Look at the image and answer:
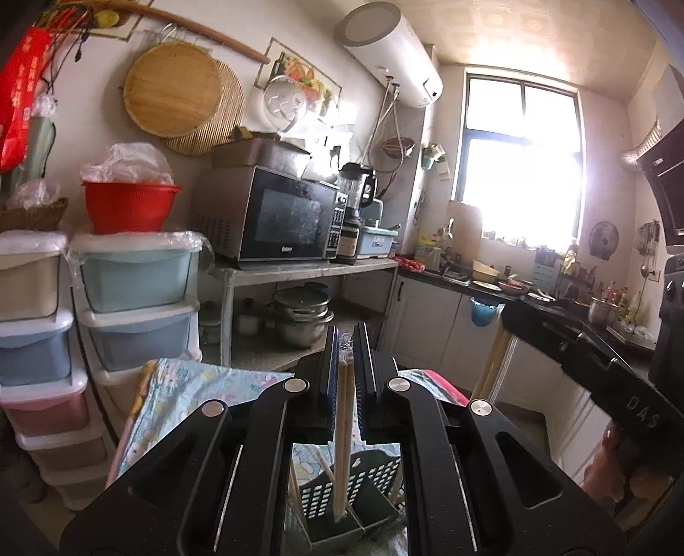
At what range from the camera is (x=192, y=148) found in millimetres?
734

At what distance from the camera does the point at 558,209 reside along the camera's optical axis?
1.506 meters

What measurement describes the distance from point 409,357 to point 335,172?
1232mm

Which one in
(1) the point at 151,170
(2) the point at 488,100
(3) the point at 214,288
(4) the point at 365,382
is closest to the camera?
(4) the point at 365,382

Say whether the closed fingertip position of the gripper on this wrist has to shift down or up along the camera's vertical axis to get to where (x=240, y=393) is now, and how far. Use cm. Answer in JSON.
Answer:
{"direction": "down", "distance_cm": 22.7}

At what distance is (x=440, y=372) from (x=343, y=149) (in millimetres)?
1499

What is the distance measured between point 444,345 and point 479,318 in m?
0.294

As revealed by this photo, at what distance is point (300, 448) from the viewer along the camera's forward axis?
15.30 inches

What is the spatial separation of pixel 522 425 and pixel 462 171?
194.7 cm

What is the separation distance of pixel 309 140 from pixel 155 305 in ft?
3.510

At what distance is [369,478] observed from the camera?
0.833 ft

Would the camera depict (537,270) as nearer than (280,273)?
No

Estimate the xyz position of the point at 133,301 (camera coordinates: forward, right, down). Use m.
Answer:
(0.462, -0.474, 0.065)

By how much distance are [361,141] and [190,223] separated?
4.069 feet

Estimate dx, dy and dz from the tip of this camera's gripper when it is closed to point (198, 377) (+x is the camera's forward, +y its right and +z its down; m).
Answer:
(0.365, -0.319, 0.201)

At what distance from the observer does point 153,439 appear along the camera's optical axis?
0.933 feet

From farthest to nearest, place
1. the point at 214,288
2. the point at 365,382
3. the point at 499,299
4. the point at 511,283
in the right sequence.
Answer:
the point at 511,283 → the point at 499,299 → the point at 214,288 → the point at 365,382

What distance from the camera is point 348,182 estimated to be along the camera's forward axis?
3.633 feet

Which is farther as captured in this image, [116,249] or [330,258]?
[330,258]

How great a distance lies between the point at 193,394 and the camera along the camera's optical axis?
1.456 ft

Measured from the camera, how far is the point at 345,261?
112.1 centimetres

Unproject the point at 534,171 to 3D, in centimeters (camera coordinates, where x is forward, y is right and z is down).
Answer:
(160.0, 157.2, -82.3)

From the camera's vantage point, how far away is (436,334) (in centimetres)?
150.8

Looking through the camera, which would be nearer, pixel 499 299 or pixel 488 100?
pixel 499 299

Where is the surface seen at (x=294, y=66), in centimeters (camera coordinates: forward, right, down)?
(97.1, -22.5, -98.9)

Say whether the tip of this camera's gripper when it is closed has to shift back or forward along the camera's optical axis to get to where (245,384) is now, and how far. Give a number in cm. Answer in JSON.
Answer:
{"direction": "forward", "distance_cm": 40.4}

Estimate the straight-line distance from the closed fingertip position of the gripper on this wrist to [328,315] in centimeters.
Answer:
93.4
